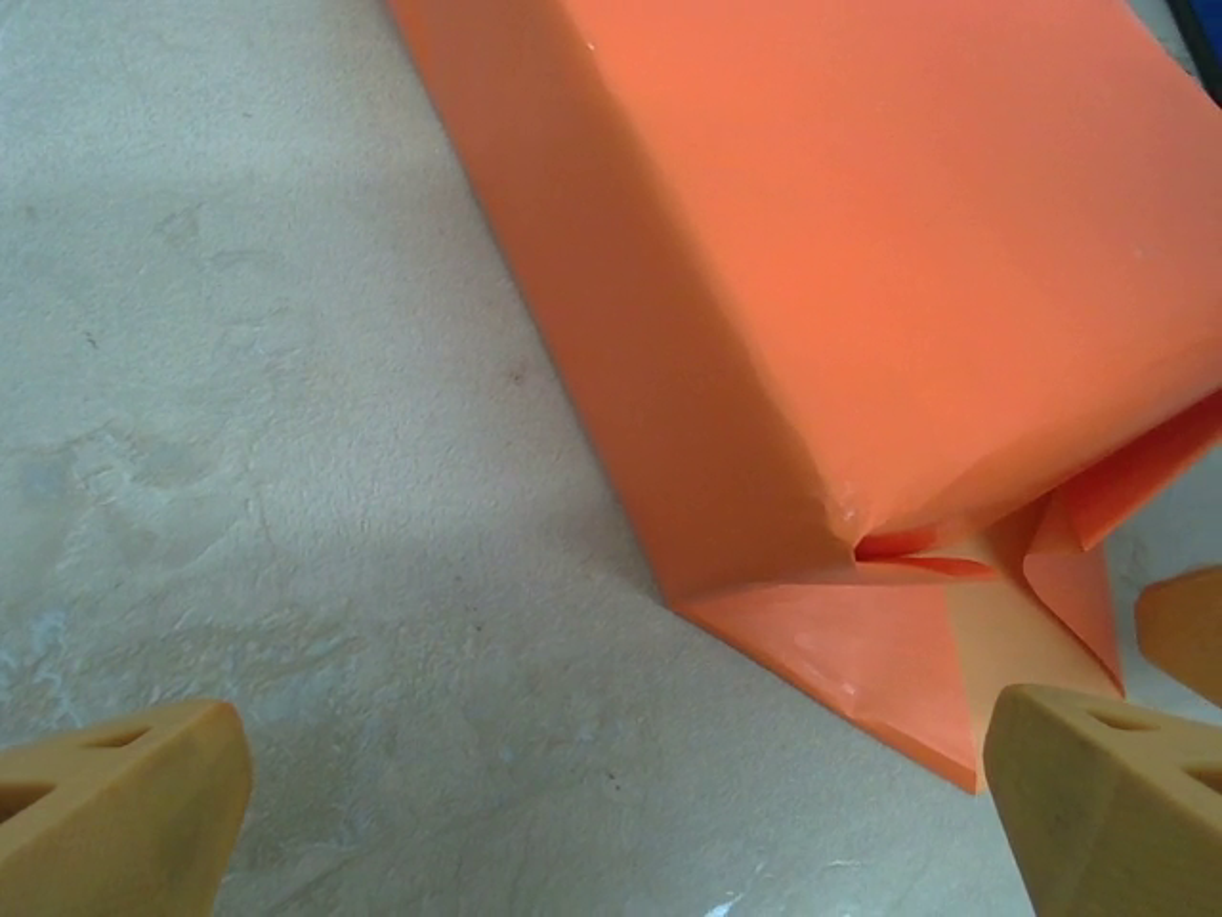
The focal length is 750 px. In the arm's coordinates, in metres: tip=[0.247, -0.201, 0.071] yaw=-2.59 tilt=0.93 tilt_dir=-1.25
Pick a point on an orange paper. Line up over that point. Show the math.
Orange paper: at (867, 268)
Where the gripper would land: (520, 752)
Offset right in the picture ~ 0.037 m
Offset up in the picture ~ 0.069 m
Picture right, in the arm's axes = (cos(yaw), sin(yaw)) = (cos(-2.59), sin(-2.59)) = (-0.852, -0.524)
Picture up, in the arm's axes = (-sin(yaw), cos(yaw)) = (0.524, -0.852)
Move = offset right * picture right + offset up * picture up = 0.037 * (-0.852, -0.524) + 0.069 * (0.524, -0.852) = (0.005, -0.078) m
New position = tip + move = (0.247, -0.201) + (0.005, -0.078) = (0.252, -0.279) m
Length of the move = sqrt(0.005**2 + (-0.078)**2) = 0.078 m
Lined up to begin with (within 0.02 m)? 0.078 >= 0.02, so no
